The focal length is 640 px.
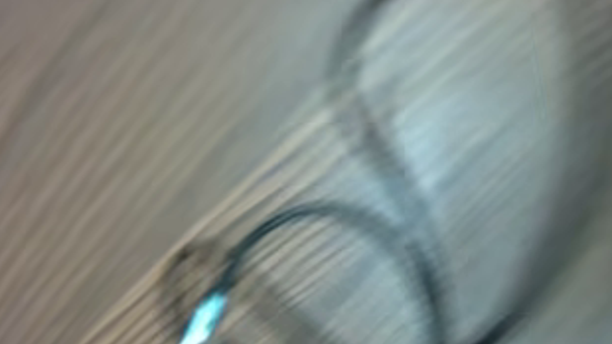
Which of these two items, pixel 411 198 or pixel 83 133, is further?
pixel 83 133

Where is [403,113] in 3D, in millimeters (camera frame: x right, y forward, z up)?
(48, 307, 28)

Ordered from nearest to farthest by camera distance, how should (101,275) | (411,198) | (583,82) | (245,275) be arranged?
(583,82) < (411,198) < (245,275) < (101,275)

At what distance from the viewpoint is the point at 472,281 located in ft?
0.974

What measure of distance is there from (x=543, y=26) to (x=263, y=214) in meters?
0.163

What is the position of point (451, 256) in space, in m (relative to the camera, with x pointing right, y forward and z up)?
(0.070, 0.300, -0.040)

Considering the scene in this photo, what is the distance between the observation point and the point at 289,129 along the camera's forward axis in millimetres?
325

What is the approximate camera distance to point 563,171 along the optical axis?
0.283 m

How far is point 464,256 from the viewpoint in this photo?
0.978 ft

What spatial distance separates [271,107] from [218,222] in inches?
2.56

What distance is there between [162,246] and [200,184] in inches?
1.55

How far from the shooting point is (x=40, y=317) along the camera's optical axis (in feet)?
1.227

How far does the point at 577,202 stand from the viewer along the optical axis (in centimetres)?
28.1

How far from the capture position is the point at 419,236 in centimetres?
30.5

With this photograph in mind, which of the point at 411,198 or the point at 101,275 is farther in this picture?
the point at 101,275

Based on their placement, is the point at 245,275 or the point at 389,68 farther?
the point at 245,275

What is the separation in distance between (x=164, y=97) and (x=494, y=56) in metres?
0.168

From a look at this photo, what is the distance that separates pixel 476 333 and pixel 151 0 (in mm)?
234

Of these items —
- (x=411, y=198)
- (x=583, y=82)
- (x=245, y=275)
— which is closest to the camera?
(x=583, y=82)

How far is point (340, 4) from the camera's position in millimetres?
316

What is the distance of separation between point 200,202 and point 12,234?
11.5 centimetres

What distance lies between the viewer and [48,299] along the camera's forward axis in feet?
1.220

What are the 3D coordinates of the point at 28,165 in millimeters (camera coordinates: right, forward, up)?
(-148, 374, 3)
